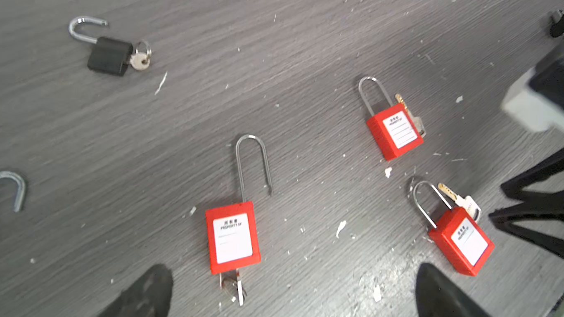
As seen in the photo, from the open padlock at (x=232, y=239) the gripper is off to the right.
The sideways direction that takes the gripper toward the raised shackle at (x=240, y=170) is left.
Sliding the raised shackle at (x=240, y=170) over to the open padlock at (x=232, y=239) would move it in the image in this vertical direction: down.
